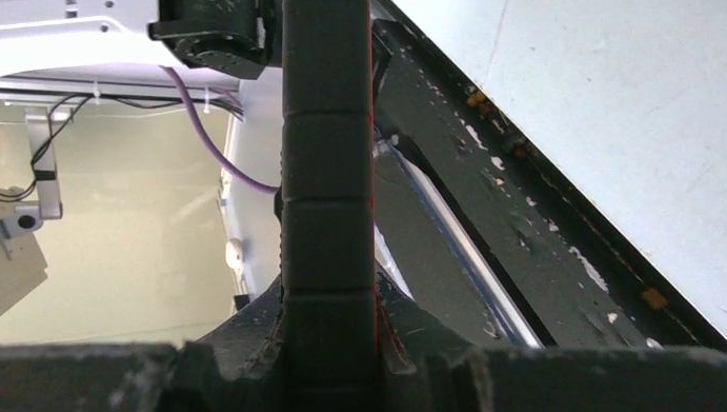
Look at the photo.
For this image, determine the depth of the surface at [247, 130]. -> around 28.5 in
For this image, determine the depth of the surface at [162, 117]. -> around 33.3 in
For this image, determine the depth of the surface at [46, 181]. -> around 27.5 in
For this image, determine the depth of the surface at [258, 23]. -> around 13.8 in
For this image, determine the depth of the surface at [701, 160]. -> around 6.6 in
